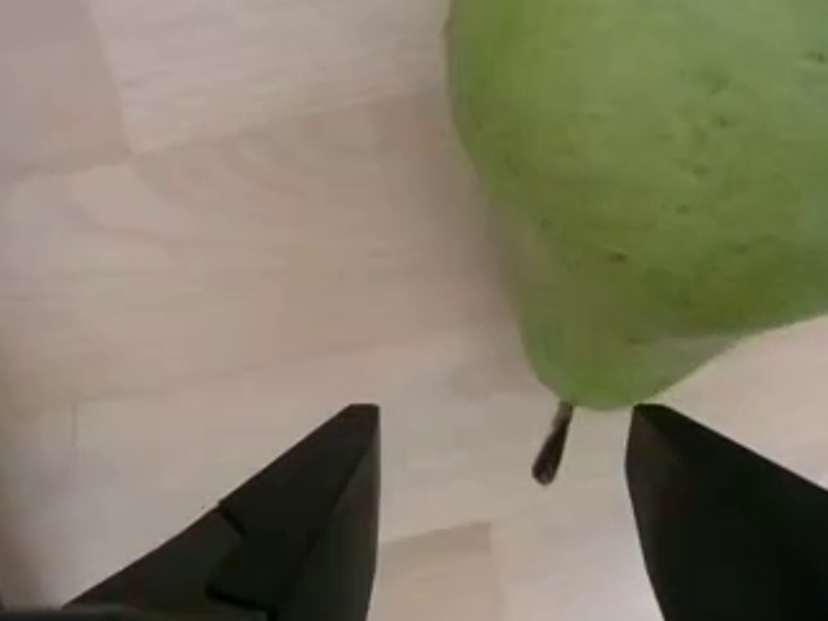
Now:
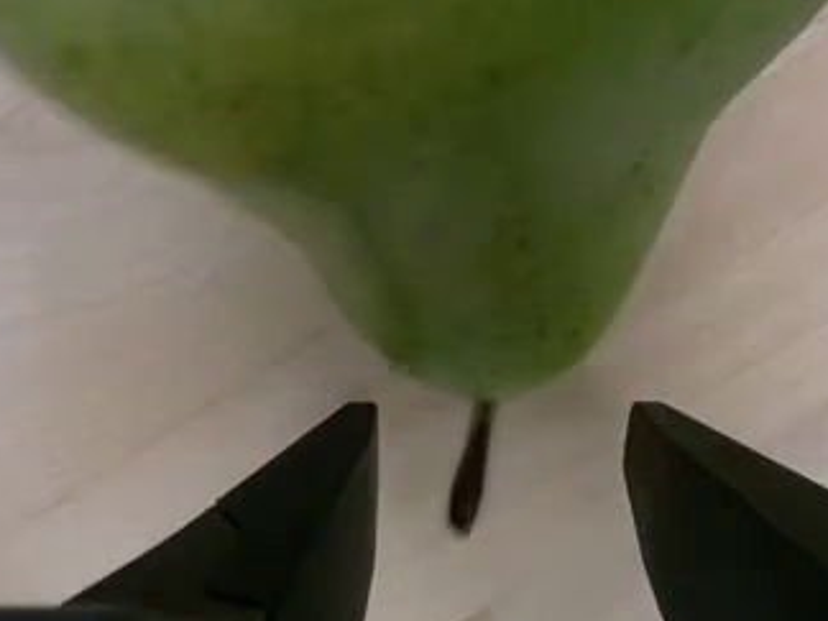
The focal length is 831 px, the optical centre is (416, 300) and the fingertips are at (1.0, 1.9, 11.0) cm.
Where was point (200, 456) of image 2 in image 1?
[350, 372]
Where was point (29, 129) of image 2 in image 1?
[333, 129]
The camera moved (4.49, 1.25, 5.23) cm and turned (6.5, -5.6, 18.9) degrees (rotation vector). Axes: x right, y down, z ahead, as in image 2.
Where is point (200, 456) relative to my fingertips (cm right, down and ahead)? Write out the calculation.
Match in image 1: (350, 372)
Lens distortion: small
With the camera's turn undone = (350, 372) rotated by (-6.5, 5.6, -18.9) degrees = (472, 471)
Disparity in x = 472 - 200 = 272 px
Pixels from centre = 472 - 416 = 56 px
Depth = (focal length * move right - pixels from centre * move ahead) / disparity = (831 * 4.49 - 56 * 5.23) / 272 = (3731.19 - 292.88) / 272 = 3438.31 / 272 = 12.6 cm
Right of the camera = (x - centre x) * depth / focal length = (200 - 416) * 12.6 / 831 = -3.3 cm
Down from the camera = (y - centre y) * depth / focal length = (456 - 300) * 12.6 / 831 = 2.4 cm
From the fingertips = (right, down, depth) - fingertips = (-3.3, 2.4, 12.6) - (1.0, 1.9, 11.0) = (-4.3, 0.5, 1.6) cm
Between the fingers? maybe
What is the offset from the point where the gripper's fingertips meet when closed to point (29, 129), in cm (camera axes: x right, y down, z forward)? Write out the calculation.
Match in image 1: (333, 129)
Lens distortion: small
With the camera's turn undone = (333, 129) rotated by (-6.5, 5.6, -18.9) degrees = (379, 247)
Disparity in x = 379 - 29 = 350 px
Pixels from centre = 379 - 416 = -37 px
Depth = (focal length * move right - pixels from centre * move ahead) / disparity = (831 * 4.49 - (-37) * 5.23) / 350 = (3731.19 - (-193.51)) / 350 = 3924.7 / 350 = 11.2 cm
Right of the camera = (x - centre x) * depth / focal length = (29 - 416) * 11.2 / 831 = -5.2 cm
Down from the camera = (y - centre y) * depth / focal length = (129 - 300) * 11.2 / 831 = -2.3 cm
From the fingertips = (right, down, depth) - fingertips = (-5.2, -2.3, 11.2) - (1.0, 1.9, 11.0) = (-6.2, -4.2, 0.2) cm
Between the fingers? no
